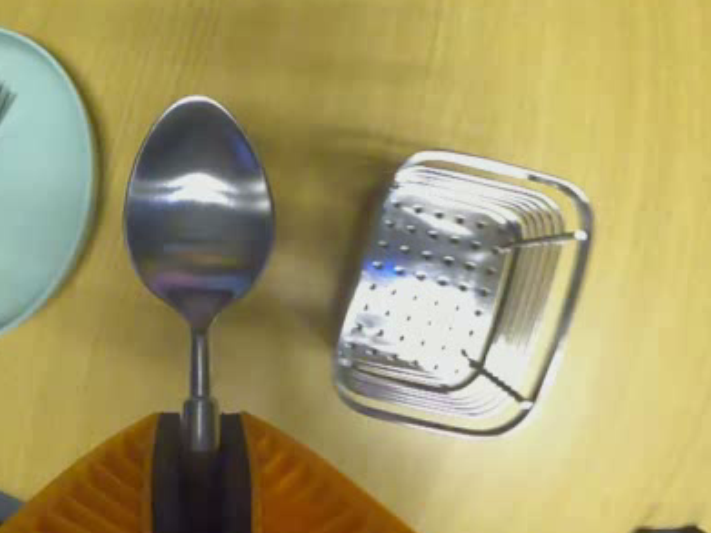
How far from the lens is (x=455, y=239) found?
0.297m

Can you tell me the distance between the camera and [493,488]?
0.295m

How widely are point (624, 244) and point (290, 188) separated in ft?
0.604

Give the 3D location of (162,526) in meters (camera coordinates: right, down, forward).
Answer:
(-0.030, 0.054, 0.092)

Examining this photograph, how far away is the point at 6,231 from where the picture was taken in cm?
29.4

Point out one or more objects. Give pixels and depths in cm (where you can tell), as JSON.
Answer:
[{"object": "green plate", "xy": [11, 242], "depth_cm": 29.4}, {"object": "table", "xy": [664, 59], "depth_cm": 31.0}, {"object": "spoon", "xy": [200, 211], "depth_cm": 13.6}, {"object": "wire holder", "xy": [466, 291]}]

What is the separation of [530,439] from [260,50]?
280 mm

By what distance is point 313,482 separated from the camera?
0.372 ft

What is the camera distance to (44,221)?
0.294 m

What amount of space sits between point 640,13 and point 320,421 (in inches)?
12.93

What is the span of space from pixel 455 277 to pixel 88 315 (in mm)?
194

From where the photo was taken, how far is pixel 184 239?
0.136 m

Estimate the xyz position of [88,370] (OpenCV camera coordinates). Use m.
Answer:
(-0.141, 0.069, 0.297)

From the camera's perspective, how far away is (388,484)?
0.977 feet

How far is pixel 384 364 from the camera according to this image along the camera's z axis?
0.298 metres
